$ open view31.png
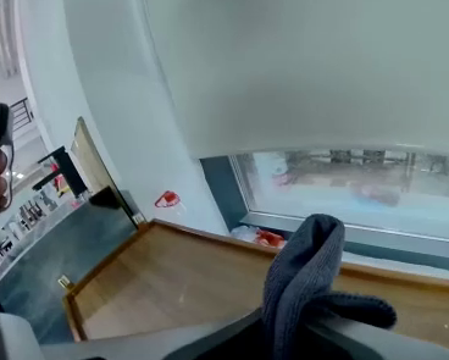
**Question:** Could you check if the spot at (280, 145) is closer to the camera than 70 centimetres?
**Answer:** Yes.

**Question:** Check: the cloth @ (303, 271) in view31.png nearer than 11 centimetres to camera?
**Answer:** Yes.

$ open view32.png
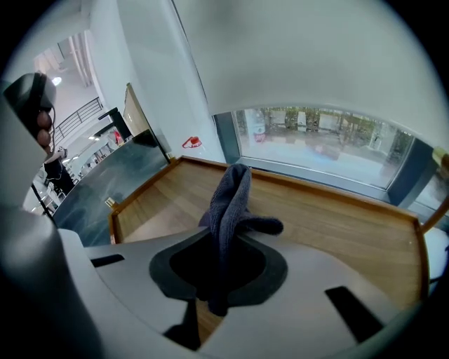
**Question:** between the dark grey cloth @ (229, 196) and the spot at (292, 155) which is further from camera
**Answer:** spot at (292, 155)

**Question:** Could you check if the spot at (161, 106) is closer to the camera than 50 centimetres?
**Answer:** Yes.

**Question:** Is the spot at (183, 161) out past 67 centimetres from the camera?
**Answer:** No.

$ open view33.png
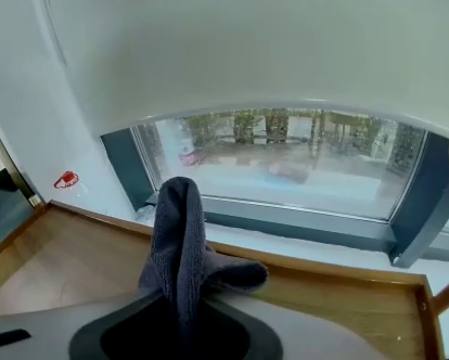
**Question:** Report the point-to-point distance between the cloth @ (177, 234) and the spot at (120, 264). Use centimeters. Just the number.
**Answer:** 11.4

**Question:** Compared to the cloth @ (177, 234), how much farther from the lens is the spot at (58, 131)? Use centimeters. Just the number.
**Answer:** 20.0

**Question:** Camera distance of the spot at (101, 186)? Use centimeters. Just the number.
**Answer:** 43.4

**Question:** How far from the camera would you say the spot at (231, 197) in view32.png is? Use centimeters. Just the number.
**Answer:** 10.5

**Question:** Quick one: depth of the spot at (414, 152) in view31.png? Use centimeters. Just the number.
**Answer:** 19.1

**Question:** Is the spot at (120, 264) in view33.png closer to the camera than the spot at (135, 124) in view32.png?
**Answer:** Yes.

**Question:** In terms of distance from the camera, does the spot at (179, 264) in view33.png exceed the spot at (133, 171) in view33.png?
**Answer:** No.

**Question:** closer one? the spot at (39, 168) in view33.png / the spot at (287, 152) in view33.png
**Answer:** spot at (39, 168) in view33.png

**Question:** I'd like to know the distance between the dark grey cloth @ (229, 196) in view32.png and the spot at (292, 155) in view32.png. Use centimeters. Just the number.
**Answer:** 71.7

